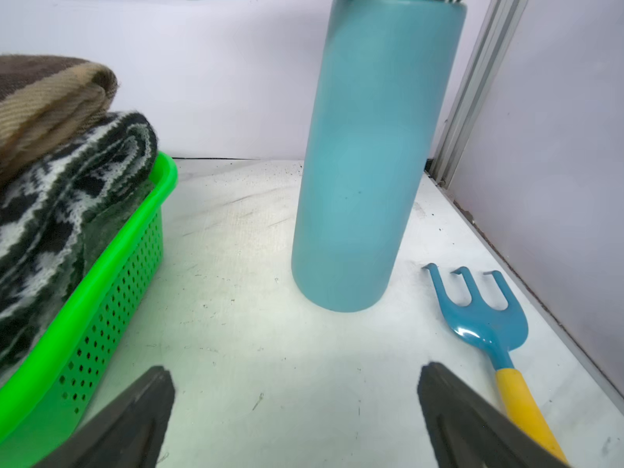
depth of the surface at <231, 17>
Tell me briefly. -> Relative to the camera, the surface at <231, 17> sits at a depth of 0.35m.
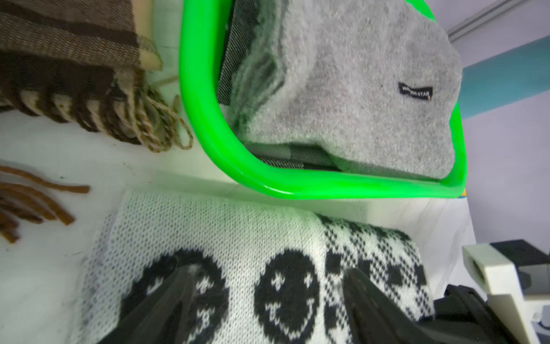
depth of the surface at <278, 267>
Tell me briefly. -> Relative to the camera, the surface at <278, 267> sits at a depth of 0.16m.
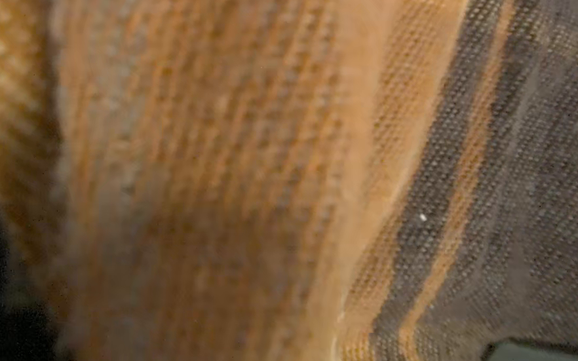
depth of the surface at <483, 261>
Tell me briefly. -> Relative to the camera, the surface at <483, 261> sits at a depth of 0.17m.
